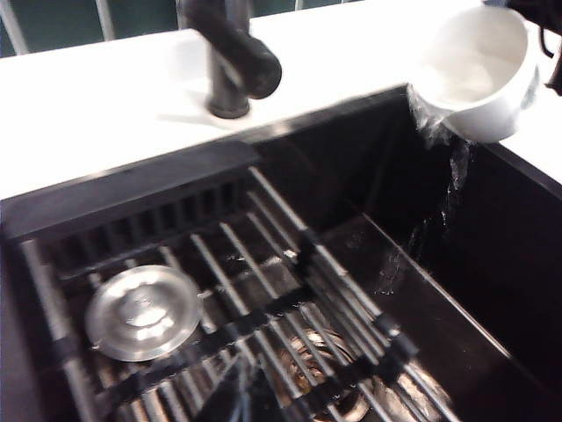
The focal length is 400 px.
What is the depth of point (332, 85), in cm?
49.7
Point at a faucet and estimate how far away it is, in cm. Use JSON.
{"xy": [244, 70], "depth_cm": 33.1}
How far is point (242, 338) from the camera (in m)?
0.328
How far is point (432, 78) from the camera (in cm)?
36.6
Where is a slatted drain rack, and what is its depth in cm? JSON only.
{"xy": [279, 296], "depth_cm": 36.2}
